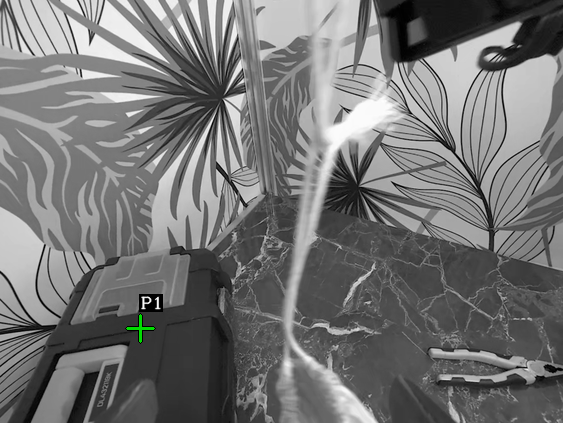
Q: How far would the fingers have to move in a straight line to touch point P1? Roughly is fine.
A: The fingertips are 26 cm from point P1.
